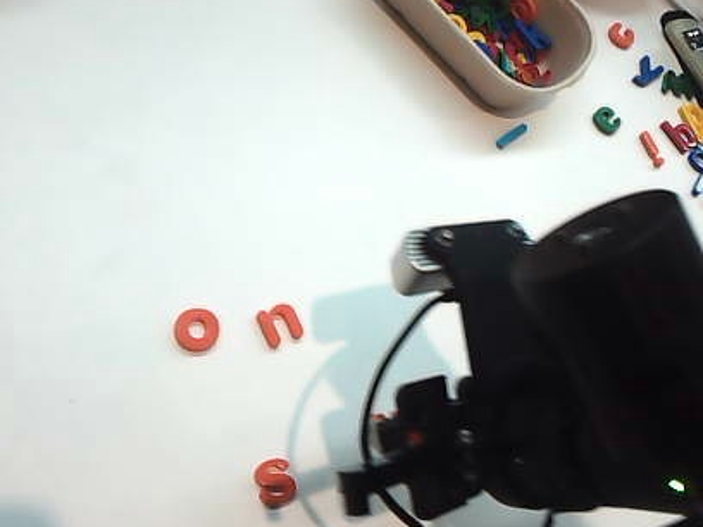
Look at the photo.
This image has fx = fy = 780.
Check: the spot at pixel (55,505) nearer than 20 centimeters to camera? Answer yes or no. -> No
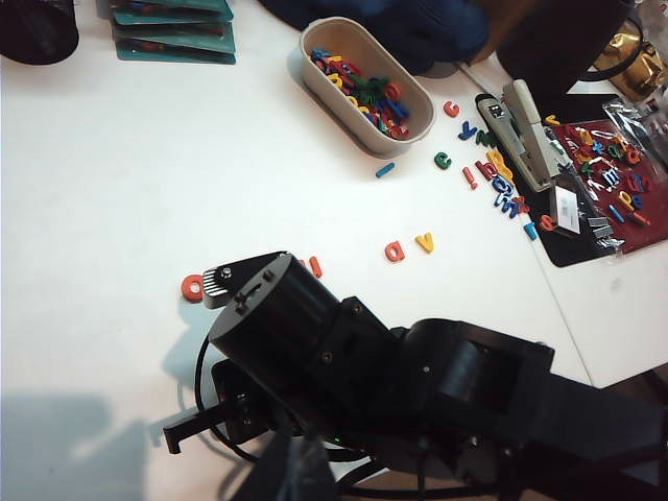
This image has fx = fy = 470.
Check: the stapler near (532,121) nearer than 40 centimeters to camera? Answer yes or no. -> No
